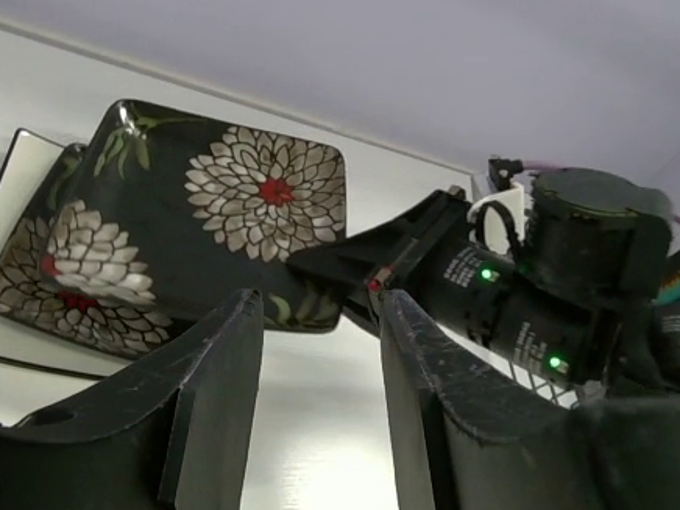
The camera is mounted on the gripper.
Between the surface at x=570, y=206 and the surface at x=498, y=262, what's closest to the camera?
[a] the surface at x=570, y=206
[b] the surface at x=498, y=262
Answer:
a
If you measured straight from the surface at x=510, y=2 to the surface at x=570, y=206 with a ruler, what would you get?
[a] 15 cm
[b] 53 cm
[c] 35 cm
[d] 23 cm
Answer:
b
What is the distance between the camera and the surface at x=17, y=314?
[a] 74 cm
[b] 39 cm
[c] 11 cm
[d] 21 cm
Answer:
b
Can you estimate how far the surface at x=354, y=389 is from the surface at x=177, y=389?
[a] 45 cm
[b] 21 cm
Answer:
a
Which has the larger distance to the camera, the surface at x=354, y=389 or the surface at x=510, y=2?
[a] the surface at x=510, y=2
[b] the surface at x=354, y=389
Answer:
a
